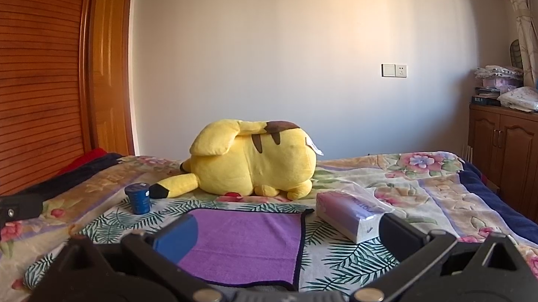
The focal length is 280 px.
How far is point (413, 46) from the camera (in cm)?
156.9
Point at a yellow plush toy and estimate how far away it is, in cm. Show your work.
Pixel: (269, 158)
Edges: (236, 192), (237, 120)
Size in pixels = √((237 − 236)² + (192 − 120)²) = 72 px
Actual size ≈ 21.0 cm
Depth = focal length × actual size / size in pixels = 280 × 21.0 / 72 = 81.7 cm
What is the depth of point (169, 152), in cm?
191.1
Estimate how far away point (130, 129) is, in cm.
182.0
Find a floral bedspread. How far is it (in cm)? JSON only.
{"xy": [423, 188], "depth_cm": 76.7}
